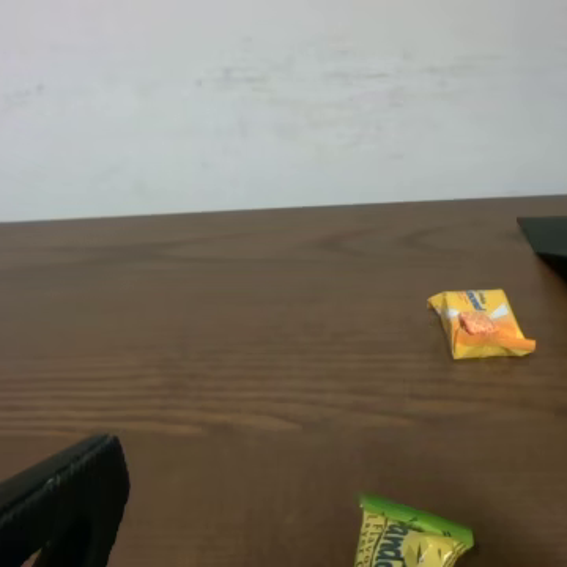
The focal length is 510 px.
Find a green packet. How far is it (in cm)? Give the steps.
Position in the image: (410, 537)
Edge pixels: (361, 530), (472, 541)
Span in pixels = sqrt((472 - 361)^2 + (541 - 530)^2) = 112 px
Real span ≈ 5.0 cm
Depth = focal length * real span / span in pixels = 510 * 5.0 / 112 = 22.8 cm
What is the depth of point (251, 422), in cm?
32.8
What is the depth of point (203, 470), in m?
0.298
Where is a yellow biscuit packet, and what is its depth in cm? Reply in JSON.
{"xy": [476, 315], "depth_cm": 37.0}
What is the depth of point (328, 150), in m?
0.614
